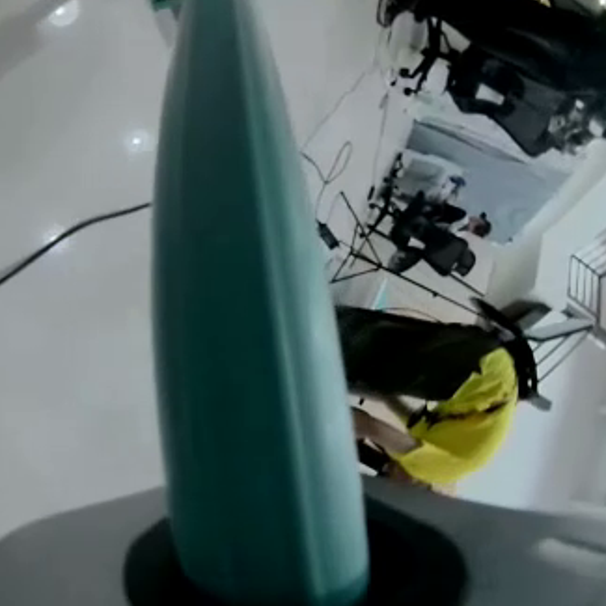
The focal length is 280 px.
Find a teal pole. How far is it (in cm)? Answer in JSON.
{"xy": [267, 511], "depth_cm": 5.5}
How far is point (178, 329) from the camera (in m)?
0.062
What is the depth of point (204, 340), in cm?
6.0
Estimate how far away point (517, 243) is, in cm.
305.2
